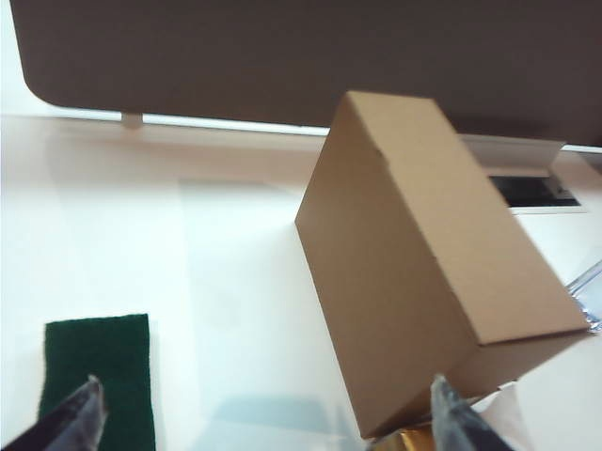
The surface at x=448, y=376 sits 0.25 m from the camera.
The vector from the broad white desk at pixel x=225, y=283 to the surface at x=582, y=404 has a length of 0.39 m.
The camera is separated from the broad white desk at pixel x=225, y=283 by 0.41 m.
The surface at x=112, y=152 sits 0.47 m from the camera.
